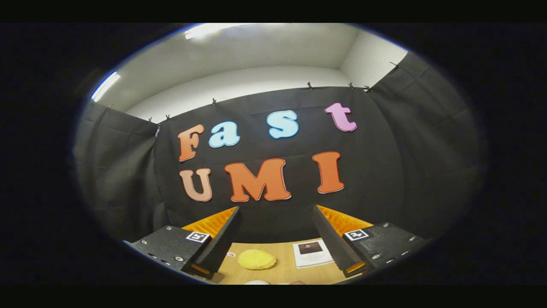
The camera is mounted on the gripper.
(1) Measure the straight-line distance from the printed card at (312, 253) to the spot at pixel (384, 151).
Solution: 0.755 m.
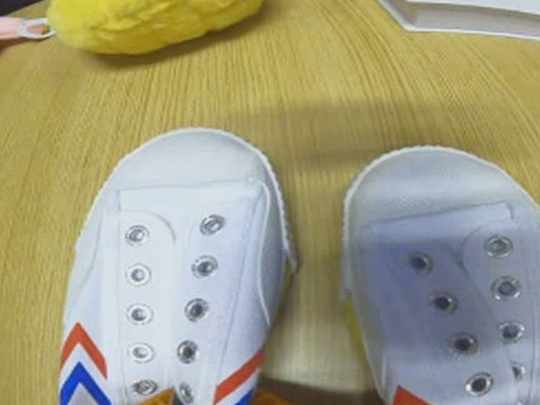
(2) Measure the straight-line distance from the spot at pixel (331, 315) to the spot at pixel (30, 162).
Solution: 0.221 m.
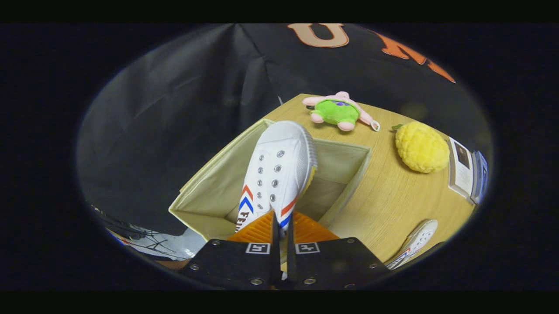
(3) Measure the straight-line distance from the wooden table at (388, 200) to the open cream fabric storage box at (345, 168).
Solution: 0.144 m.
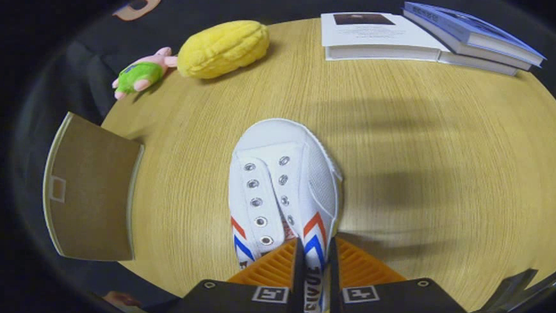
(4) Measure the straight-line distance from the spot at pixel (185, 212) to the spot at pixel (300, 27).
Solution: 0.400 m.
